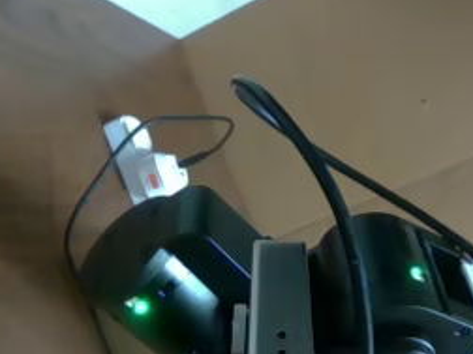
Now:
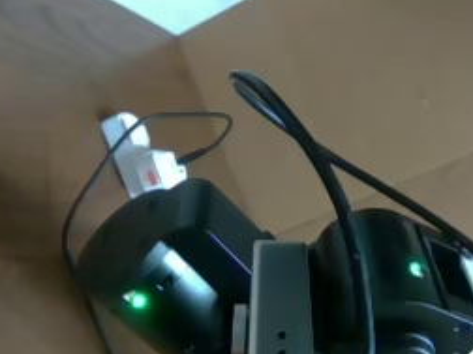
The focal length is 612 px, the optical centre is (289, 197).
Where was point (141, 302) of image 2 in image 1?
[143, 308]
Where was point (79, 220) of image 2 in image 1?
[82, 222]
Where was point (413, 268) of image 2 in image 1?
[414, 272]
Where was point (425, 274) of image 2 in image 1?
[425, 278]
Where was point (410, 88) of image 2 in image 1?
[411, 93]
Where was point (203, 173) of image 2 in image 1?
[204, 178]
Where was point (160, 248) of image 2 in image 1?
[161, 255]
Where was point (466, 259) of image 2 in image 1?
[467, 263]
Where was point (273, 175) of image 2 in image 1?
[274, 178]
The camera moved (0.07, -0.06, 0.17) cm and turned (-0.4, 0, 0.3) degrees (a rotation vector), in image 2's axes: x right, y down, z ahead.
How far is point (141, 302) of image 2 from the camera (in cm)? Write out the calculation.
Same point in image 1: (143, 308)
Lens distortion: small
Corrected for the turn = (143, 308) rotated by (0.4, 0, -0.3) degrees = (144, 304)
Shift in x = 144 - 141 = 3 px, too small to triangulate
Depth ~ 25.4 cm
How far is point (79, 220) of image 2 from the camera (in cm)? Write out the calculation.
Same point in image 1: (82, 222)
Lens distortion: small
Corrected for the turn = (82, 222) rotated by (0.4, 0, -0.3) degrees = (82, 219)
Shift in x = 82 - 79 = 3 px, too small to triangulate
Depth ~ 58.1 cm
